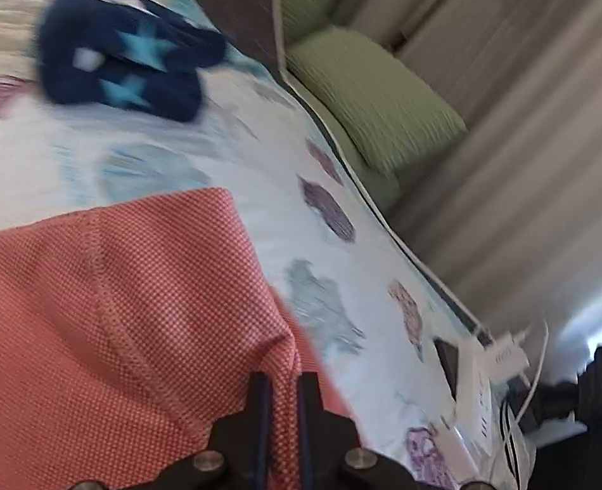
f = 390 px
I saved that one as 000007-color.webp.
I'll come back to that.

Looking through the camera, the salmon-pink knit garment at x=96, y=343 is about one hundred twenty-five millimetres away.
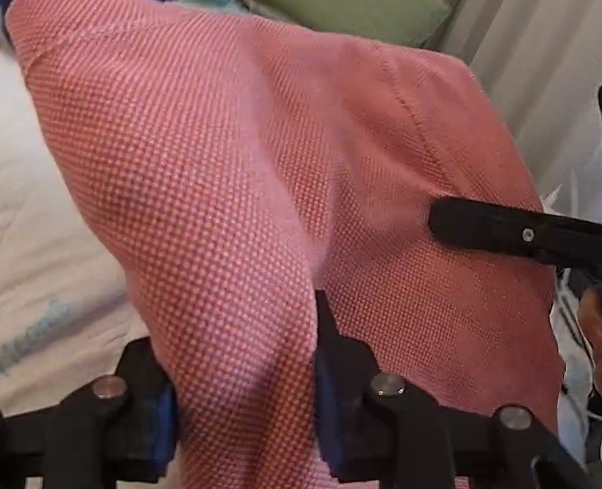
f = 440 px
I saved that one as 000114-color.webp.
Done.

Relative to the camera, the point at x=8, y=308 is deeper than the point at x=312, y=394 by ninety-seven millimetres.
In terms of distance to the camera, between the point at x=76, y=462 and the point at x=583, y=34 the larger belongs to the point at x=583, y=34.
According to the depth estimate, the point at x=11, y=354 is one hundred seventy millimetres from the camera.
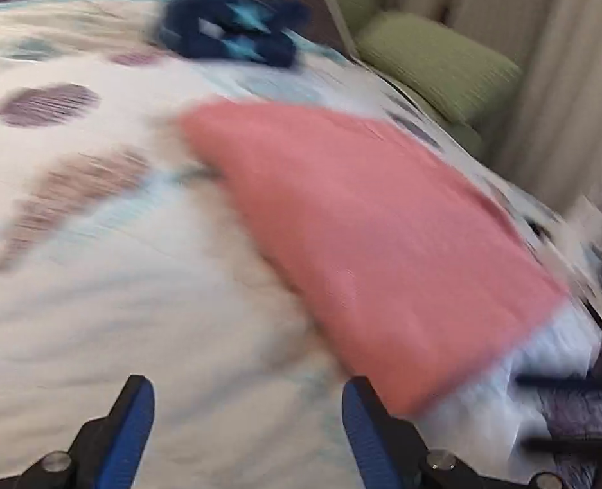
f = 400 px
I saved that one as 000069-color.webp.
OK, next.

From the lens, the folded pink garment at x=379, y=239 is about two hundred sixteen millimetres away.
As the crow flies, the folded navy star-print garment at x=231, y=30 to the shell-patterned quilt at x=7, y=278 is four hundred sixty-six millimetres.
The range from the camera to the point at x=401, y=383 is one hundred fifty-eight millimetres.
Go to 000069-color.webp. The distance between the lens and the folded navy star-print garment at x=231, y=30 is four hundred ninety-five millimetres.
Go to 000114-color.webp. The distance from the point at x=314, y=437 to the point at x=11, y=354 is one hundred sixty-three millimetres.
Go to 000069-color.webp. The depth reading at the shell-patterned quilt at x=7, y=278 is one hundred sixty-one millimetres.
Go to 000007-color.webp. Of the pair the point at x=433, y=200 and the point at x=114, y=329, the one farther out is the point at x=433, y=200.
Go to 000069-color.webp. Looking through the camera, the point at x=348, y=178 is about two hundred fifty-two millimetres away.
